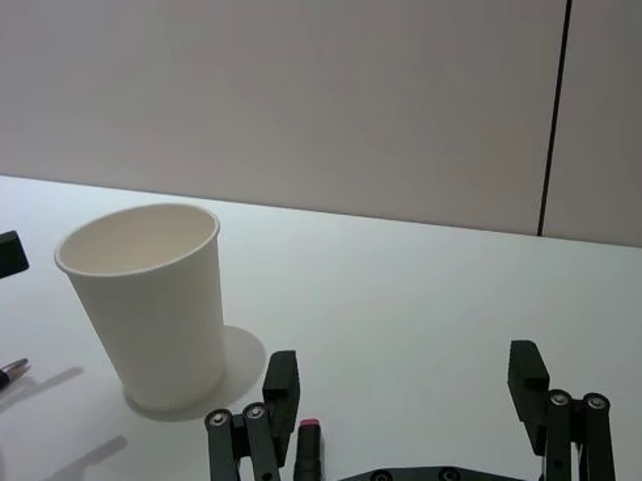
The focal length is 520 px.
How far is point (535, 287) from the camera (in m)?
0.433
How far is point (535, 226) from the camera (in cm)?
51.2
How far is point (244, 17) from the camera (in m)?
0.487
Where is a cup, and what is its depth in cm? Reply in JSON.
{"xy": [147, 303], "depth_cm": 27.6}
